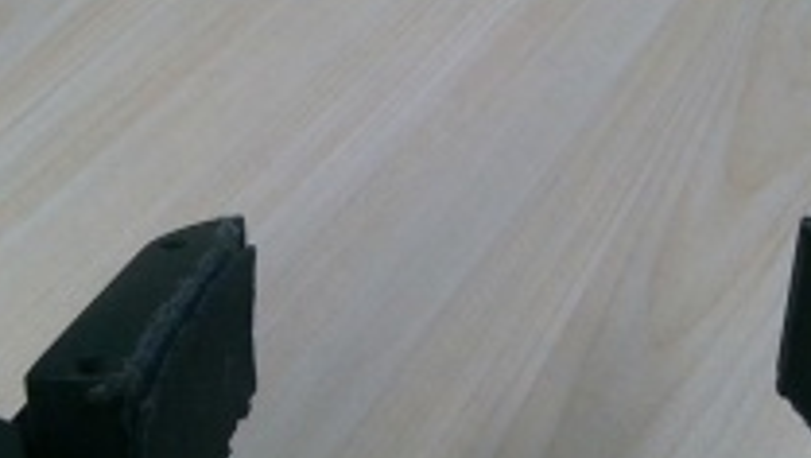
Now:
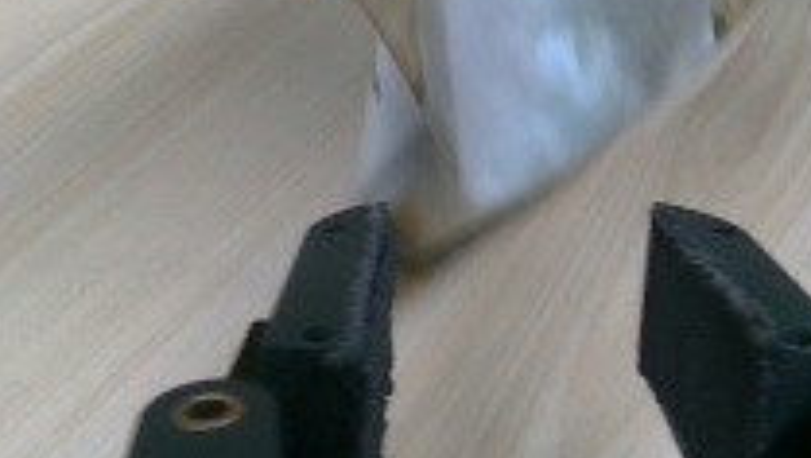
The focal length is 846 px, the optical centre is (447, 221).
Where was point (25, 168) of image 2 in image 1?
[106, 68]
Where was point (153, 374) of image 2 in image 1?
hidden
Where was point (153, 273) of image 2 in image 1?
[237, 165]
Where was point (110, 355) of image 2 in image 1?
hidden
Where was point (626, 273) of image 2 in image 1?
[710, 159]
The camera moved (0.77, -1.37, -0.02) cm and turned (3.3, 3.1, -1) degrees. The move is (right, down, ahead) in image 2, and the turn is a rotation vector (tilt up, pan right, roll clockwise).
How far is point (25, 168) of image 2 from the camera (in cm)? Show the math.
Match in image 1: (106, 68)
Lens distortion: small
Corrected for the turn = (106, 68) rotated by (-3.3, -3.1, 1) degrees = (57, 108)
Shift in y = 108 - 168 = -60 px
Pixels from centre = 108 - 221 = -113 px
Depth = (focal length * move down - pixels from centre * move ahead) / shift = (846 * (-1.37) - (-113) * (-0.02)) / (-60) = (-1159.02 - 2.26) / (-60) = -1161.28 / (-60) = 19.4 cm
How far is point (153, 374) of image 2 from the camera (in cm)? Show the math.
Match in image 1: hidden, so can't triangulate
Depth by eye ≈ 16.7 cm
